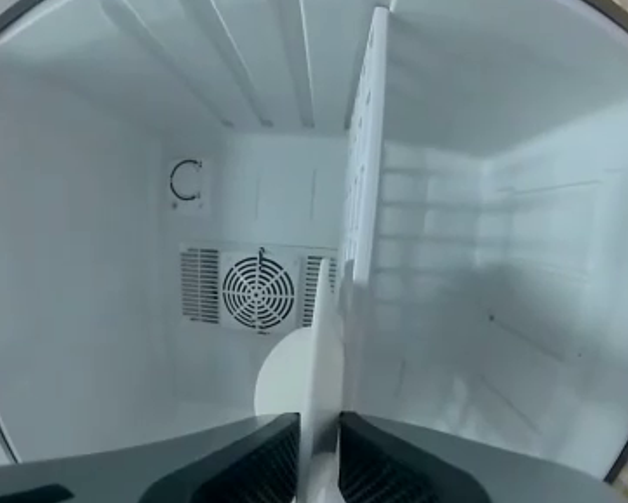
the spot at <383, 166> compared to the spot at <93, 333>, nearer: The spot at <93, 333>
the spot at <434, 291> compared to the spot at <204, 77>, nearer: The spot at <204, 77>
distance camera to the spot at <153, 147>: 257 mm
